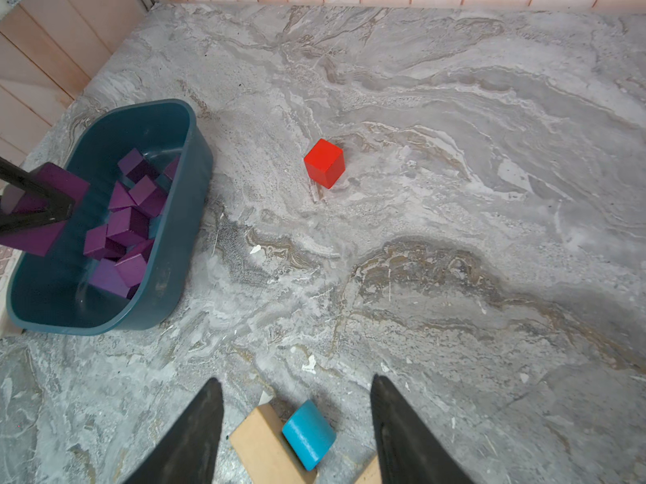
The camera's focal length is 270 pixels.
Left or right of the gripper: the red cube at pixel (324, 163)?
right

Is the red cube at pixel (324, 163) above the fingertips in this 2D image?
yes

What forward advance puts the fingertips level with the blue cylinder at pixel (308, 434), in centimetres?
5.0

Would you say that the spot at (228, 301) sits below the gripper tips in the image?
no

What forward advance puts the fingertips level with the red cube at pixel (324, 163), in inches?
8.3

